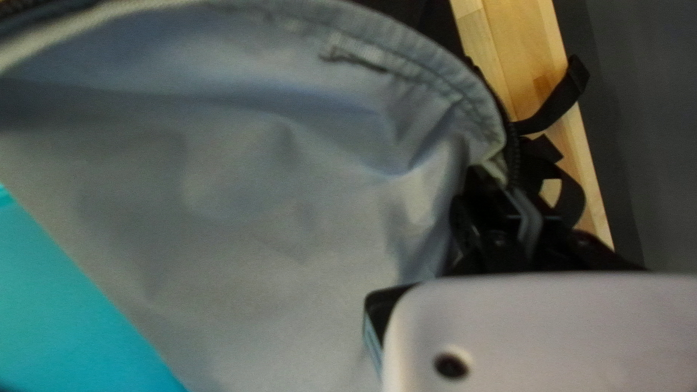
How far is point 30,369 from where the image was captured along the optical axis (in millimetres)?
237

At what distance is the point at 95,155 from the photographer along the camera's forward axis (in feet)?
0.559

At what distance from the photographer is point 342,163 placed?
0.598 feet

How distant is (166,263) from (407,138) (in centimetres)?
13.4

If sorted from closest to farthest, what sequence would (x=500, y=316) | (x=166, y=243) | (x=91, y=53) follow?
(x=500, y=316) < (x=91, y=53) < (x=166, y=243)

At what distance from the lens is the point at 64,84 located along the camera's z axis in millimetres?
156

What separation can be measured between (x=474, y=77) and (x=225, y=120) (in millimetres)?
111

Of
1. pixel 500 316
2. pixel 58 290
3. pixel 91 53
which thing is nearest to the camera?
pixel 500 316

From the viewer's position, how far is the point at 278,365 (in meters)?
0.201

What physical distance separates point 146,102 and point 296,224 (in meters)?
0.088

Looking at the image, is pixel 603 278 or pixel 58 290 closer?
pixel 603 278

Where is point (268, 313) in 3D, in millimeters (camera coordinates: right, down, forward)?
(-37, 63, 196)

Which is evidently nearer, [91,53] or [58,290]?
[91,53]

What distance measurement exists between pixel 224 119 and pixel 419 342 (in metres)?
0.138

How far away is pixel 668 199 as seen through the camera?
1.486ft

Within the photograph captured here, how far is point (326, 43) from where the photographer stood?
15.9cm

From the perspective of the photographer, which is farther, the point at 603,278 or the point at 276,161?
the point at 276,161

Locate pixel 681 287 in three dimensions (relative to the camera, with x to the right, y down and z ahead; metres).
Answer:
(0.075, 0.022, 0.084)

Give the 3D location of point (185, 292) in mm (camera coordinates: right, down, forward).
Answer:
(-80, 53, 196)

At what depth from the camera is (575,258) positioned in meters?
0.112

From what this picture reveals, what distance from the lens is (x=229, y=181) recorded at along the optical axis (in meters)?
0.186

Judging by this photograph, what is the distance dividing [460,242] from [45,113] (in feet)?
0.580
